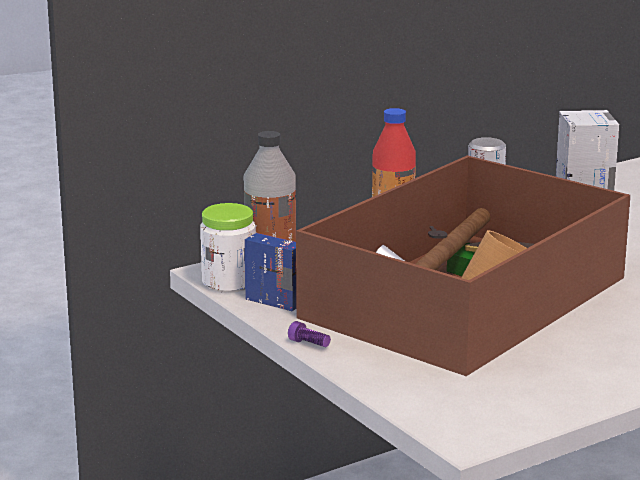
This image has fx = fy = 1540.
Guess how far the box located at (270, 271) is from the lens. -> 1.97 meters
How much farther from the camera is the spot at pixel (460, 206) than the bolt located at (307, 334)? -> 0.32 meters
If I'm looking through this camera, how far away is the jar located at (225, 246)? -> 2.00 meters
Let me know the depth of the spot at pixel (441, 331). -> 1.81 meters
What's the camera depth reading for the bottle located at (271, 189)? -> 2.04 meters
If I'm looking through this camera, how far away is the spot at pixel (218, 248)? -> 2.01 meters
The spot at pixel (285, 270): more than 5 meters from the lens or not? -> no
